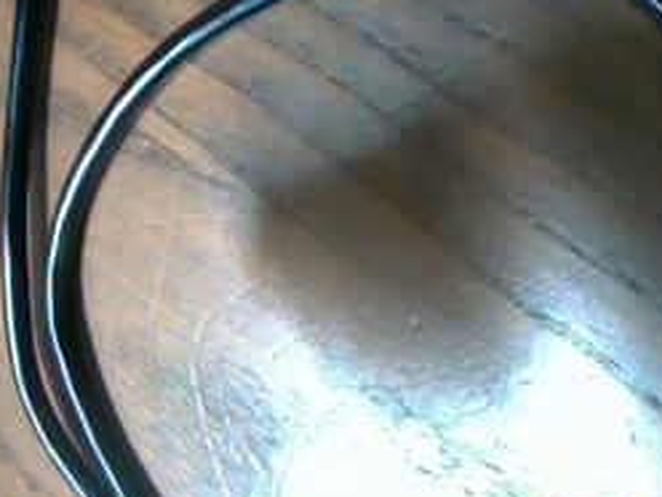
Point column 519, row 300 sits 4.4 in from the camera.
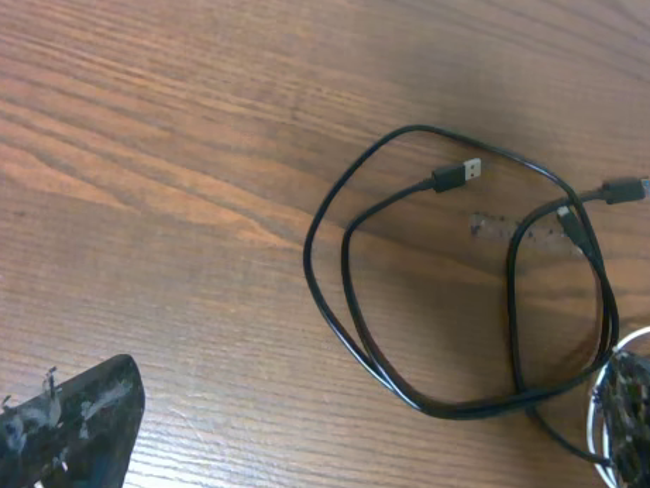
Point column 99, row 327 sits 10.3 in from the camera.
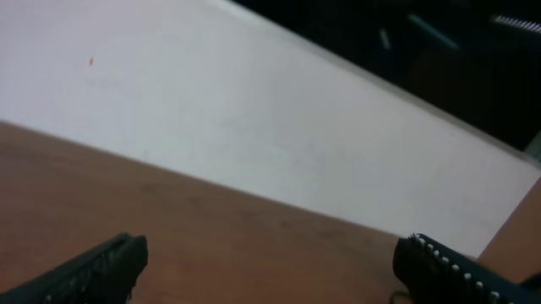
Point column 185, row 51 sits 21.5 in from the camera.
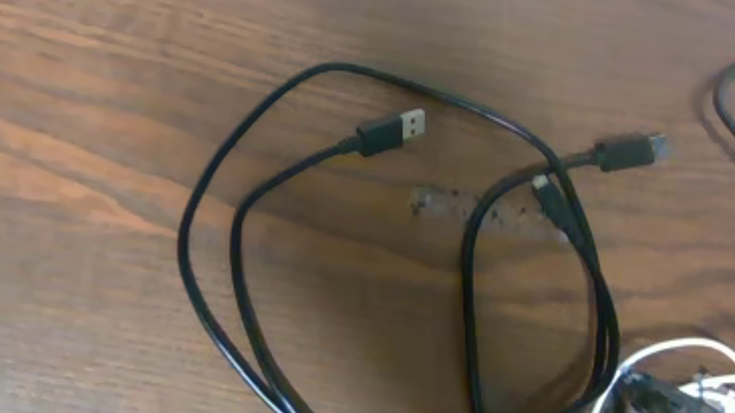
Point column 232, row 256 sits 11.1 in from the camera.
